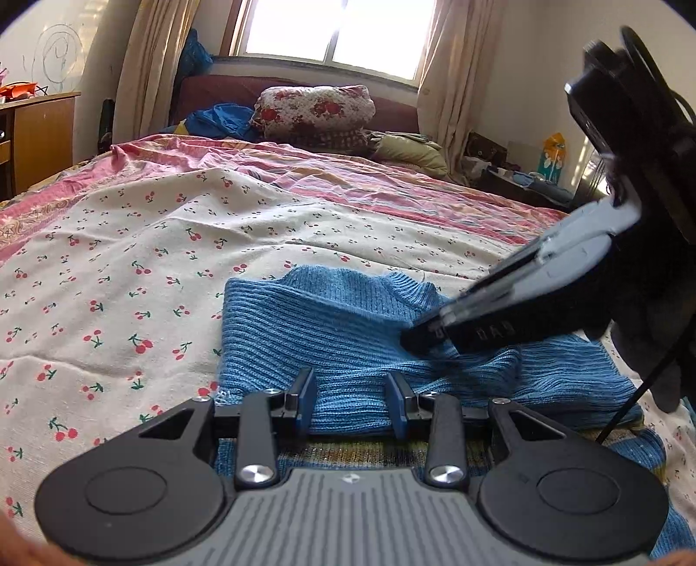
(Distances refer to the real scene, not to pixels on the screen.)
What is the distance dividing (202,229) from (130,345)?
0.167m

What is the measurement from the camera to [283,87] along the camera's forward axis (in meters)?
1.396

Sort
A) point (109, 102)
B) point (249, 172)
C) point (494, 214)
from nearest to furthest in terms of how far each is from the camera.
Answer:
1. point (249, 172)
2. point (494, 214)
3. point (109, 102)

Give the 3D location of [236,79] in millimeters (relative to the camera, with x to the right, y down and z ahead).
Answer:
(-722, -1411, 1598)

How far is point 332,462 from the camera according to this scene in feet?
0.426

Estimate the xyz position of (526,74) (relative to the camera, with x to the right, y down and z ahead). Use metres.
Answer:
(1.238, -1.606, 1.611)

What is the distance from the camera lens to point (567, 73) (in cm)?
134.3

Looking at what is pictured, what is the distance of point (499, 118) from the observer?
74.14 inches

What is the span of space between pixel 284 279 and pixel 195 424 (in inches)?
7.27

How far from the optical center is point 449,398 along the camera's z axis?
0.099 m

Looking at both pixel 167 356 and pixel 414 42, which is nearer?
pixel 167 356

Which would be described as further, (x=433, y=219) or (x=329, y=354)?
(x=433, y=219)

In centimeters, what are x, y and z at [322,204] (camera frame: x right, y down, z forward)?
(-4.5, -15.0, 48.2)

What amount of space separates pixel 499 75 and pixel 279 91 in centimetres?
158.4

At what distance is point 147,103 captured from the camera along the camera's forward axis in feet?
4.616

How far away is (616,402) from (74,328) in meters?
0.405

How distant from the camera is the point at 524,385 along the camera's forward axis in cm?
18.8

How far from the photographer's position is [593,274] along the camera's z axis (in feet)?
0.310

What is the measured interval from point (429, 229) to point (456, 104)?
1.793 metres

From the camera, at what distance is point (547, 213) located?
44.91 inches

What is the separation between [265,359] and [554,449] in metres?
0.138

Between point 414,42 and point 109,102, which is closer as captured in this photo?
point 109,102

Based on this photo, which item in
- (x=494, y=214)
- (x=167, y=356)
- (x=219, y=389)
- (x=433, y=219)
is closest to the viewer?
(x=219, y=389)
